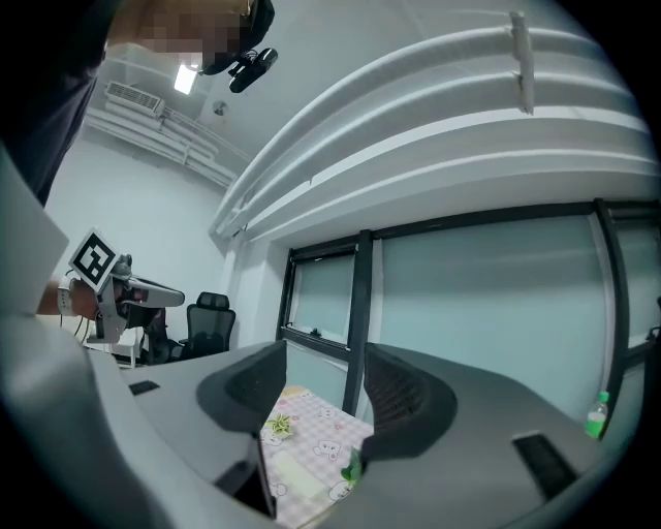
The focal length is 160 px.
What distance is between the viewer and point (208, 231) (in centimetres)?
180.2

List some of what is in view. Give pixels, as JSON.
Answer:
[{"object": "case", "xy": [291, 476]}]

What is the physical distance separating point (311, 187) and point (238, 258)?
142.8 cm

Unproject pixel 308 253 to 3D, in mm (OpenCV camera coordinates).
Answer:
(-215, -106, 1515)

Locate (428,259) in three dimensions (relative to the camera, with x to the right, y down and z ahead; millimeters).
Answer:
(607, -29, 874)

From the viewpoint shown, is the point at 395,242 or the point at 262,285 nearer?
the point at 395,242

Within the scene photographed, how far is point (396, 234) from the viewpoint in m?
1.015

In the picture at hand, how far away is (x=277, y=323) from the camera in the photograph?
1.490 meters

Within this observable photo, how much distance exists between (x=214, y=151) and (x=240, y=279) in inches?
70.29

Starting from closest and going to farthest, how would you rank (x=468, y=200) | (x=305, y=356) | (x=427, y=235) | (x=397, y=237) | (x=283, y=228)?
1. (x=468, y=200)
2. (x=427, y=235)
3. (x=397, y=237)
4. (x=305, y=356)
5. (x=283, y=228)

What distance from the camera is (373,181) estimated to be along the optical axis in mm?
880

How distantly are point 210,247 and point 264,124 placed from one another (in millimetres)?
1755

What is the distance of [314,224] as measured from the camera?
3.687 ft

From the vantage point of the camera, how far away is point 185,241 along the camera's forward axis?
61.53 inches

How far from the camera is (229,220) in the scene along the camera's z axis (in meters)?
1.753

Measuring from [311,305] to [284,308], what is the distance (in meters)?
0.317

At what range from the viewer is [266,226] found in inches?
63.96

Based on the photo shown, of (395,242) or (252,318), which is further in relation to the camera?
(252,318)
